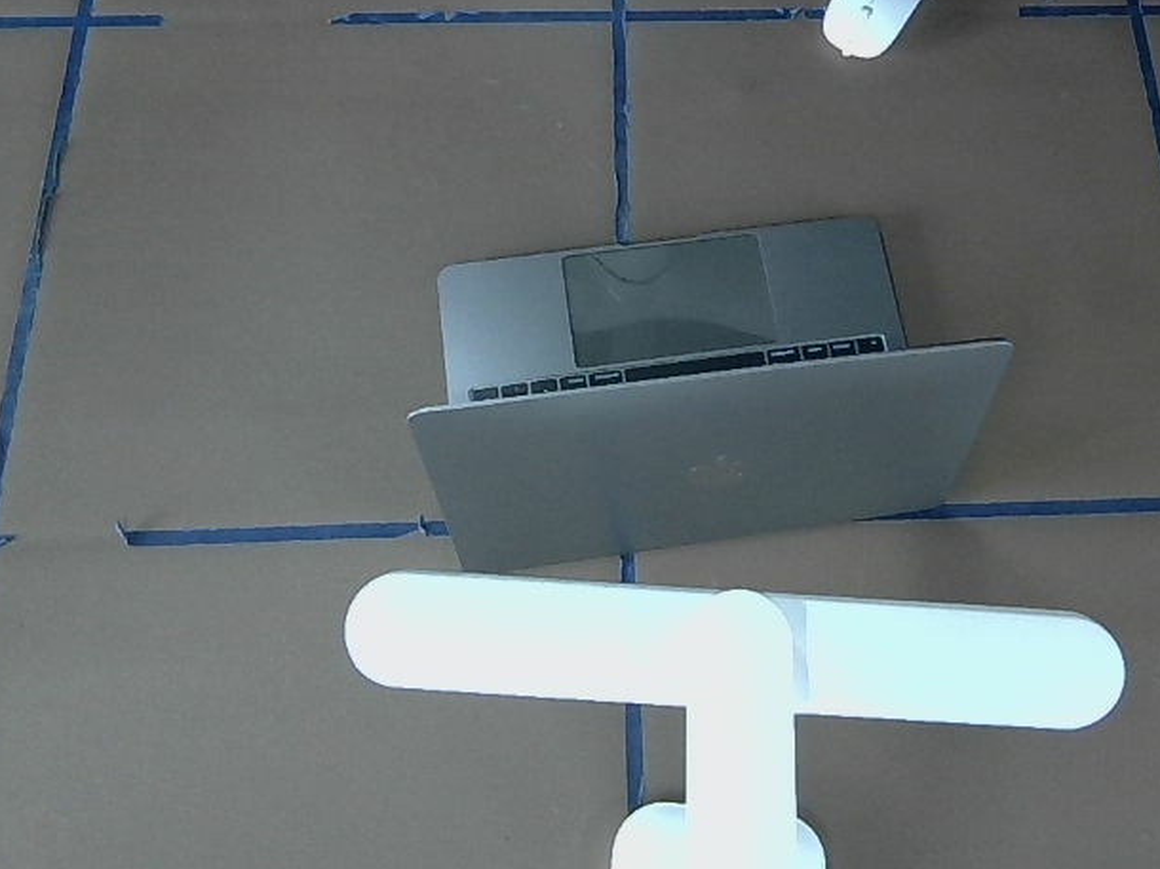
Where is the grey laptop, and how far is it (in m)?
(666, 396), 0.654 m
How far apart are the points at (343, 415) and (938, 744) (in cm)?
42.9
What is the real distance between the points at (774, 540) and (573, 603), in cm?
38.1
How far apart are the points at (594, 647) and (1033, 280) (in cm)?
55.6
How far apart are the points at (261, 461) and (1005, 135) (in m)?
0.570
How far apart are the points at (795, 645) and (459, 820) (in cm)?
37.7
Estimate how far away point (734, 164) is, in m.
0.950
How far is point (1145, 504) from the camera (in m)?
0.853
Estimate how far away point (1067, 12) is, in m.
1.017
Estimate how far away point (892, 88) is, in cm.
97.8
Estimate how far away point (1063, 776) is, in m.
0.782
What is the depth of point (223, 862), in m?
0.746
